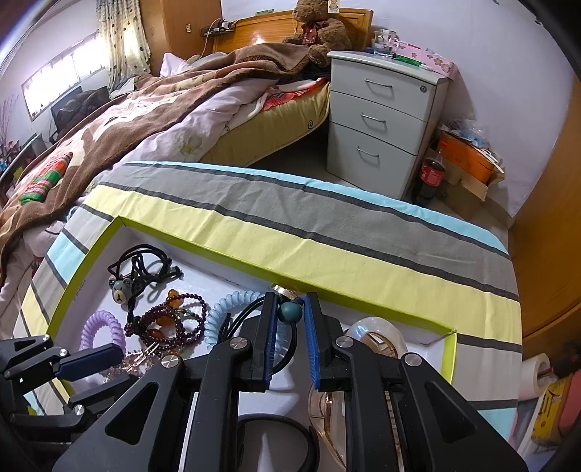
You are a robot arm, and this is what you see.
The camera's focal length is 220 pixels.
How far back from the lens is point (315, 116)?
around 76.3 cm
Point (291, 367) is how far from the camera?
around 12.0 cm
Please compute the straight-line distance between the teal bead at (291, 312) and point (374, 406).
around 7.2 cm
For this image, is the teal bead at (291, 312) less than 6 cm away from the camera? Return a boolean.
false
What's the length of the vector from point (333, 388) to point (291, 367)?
around 6.2 cm
